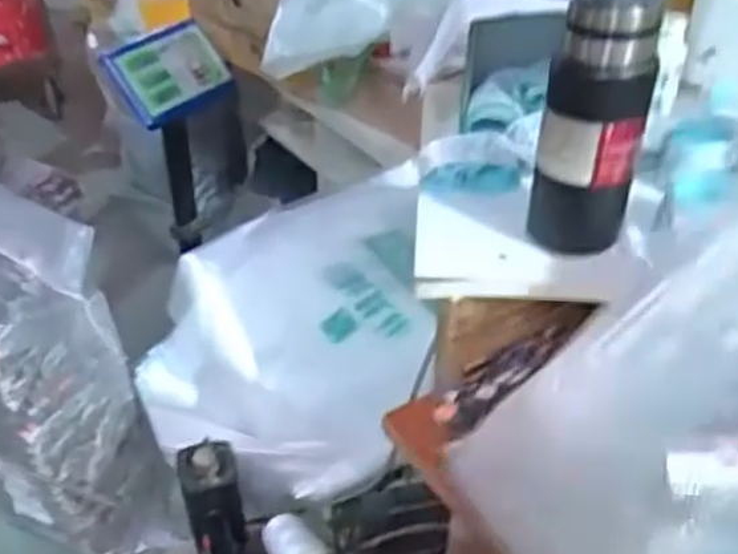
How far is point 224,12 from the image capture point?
1.533 m

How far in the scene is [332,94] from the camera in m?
1.499

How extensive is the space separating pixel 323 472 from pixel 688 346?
21.87 inches

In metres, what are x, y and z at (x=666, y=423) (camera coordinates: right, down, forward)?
(0.149, 0.075, 0.426)

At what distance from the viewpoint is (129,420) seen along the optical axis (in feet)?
3.830

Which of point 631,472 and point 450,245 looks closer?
point 631,472

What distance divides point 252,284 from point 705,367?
2.725ft

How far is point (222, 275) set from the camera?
1.250 metres

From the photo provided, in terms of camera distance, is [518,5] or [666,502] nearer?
[666,502]

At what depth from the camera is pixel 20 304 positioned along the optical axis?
908mm

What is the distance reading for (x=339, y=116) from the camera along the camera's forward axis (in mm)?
1527

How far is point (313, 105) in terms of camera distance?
158.4 cm

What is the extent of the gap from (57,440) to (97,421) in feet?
0.217

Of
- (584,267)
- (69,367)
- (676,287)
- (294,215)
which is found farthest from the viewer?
(294,215)

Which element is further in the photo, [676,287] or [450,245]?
[450,245]

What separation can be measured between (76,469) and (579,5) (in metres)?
0.846

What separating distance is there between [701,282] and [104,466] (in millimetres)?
859

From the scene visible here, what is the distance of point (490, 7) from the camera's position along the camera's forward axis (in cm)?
79.6

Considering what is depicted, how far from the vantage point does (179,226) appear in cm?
163.9

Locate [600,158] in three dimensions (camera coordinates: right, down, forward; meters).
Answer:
(0.183, -0.092, 0.691)

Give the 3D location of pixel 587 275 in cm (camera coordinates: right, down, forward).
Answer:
(18.6, 0.1, 73.0)

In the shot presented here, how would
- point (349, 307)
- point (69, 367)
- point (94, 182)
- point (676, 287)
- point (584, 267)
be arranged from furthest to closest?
point (94, 182) > point (349, 307) > point (69, 367) > point (584, 267) > point (676, 287)

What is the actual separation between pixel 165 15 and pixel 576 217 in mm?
1534
